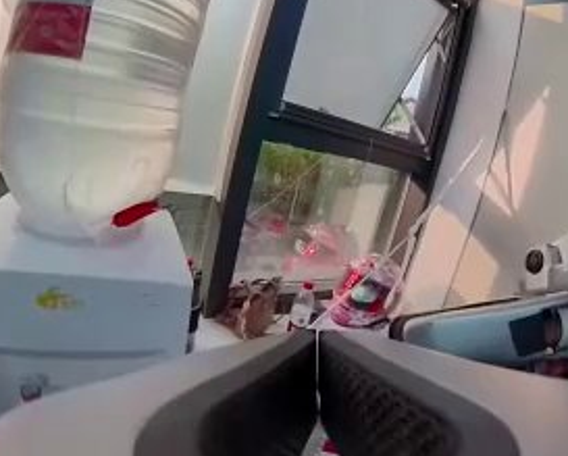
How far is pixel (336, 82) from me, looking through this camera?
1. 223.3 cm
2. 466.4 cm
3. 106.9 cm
3
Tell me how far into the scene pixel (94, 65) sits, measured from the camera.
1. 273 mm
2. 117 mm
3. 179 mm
1
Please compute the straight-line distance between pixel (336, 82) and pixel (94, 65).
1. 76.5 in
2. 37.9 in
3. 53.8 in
2
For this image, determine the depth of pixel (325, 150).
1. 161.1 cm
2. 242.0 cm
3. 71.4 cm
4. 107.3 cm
4
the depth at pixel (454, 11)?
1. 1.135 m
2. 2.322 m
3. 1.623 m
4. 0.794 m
1
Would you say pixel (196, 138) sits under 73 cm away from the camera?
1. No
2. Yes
1
